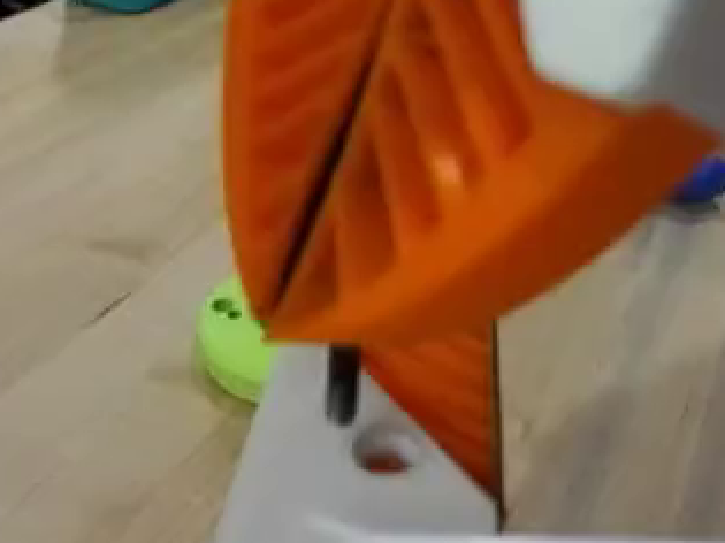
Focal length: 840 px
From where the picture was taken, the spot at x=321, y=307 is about 131mm away.
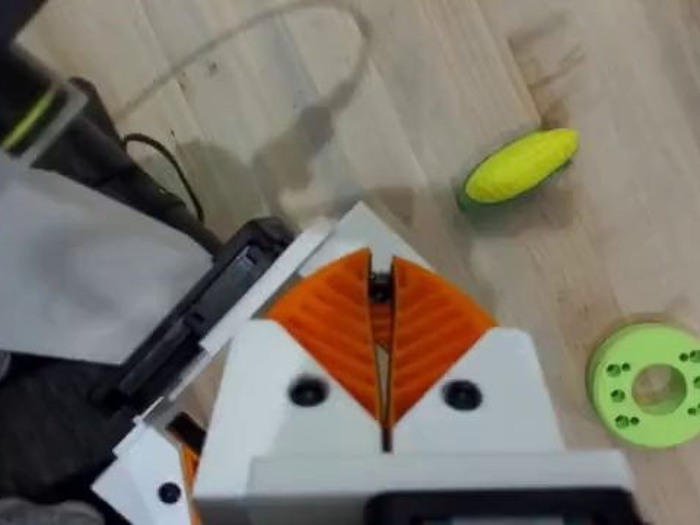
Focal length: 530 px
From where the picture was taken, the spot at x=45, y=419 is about 1536mm away.
